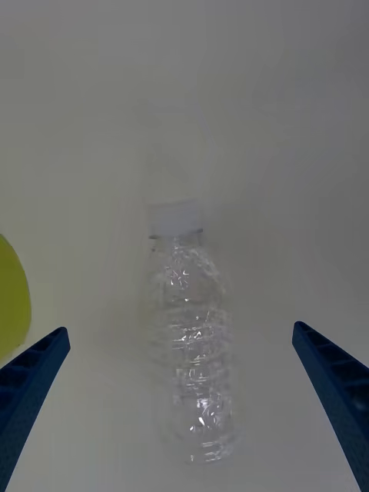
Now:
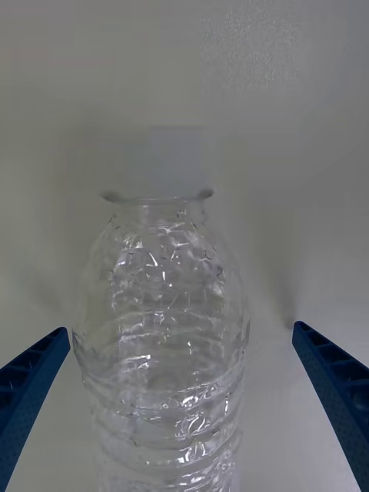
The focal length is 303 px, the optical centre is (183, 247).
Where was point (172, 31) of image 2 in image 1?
[184, 152]
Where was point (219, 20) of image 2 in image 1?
[206, 144]
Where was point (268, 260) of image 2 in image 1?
[257, 272]
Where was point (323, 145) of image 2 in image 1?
[276, 199]
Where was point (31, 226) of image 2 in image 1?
[122, 258]
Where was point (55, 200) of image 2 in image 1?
[134, 242]
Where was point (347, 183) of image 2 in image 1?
[297, 219]
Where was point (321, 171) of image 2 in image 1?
[278, 214]
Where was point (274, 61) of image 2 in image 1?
[238, 158]
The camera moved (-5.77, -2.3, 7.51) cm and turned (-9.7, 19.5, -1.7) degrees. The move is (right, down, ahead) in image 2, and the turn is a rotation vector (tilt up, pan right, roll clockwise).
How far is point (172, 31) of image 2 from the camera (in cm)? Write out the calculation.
Same point in image 1: (184, 152)
Lens distortion: small
Corrected for the turn = (184, 152) rotated by (9.7, -19.5, 1.7) degrees = (77, 82)
Shift in x = 77 - 172 = -95 px
Pixels from centre = 77 - 183 = -106 px
Depth = (focal length * move right - pixels from centre * move ahead) / shift = (303 * (-5.77) - (-106) * 7.51) / (-95) = (-1748.31 - (-796.06)) / (-95) = -952.25 / (-95) = 10.0 cm
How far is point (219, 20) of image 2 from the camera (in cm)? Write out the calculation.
Same point in image 1: (206, 144)
Lens distortion: small
Corrected for the turn = (206, 144) rotated by (9.7, -19.5, 1.7) degrees = (103, 77)
Shift in x = 103 - 219 = -116 px
Pixels from centre = 103 - 183 = -80 px
Depth = (focal length * move right - pixels from centre * move ahead) / shift = (303 * (-5.77) - (-80) * 7.51) / (-116) = (-1748.31 - (-600.8)) / (-116) = -1147.51 / (-116) = 9.9 cm
